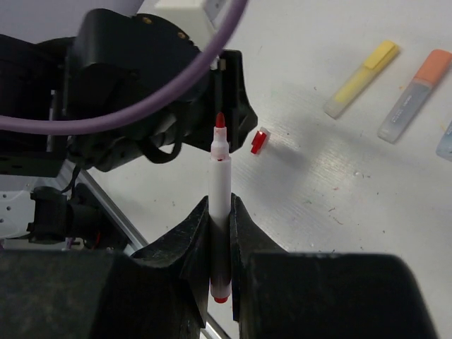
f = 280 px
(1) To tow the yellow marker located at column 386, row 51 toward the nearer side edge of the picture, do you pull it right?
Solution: Yes
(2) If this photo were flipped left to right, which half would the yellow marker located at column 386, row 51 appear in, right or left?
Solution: Left
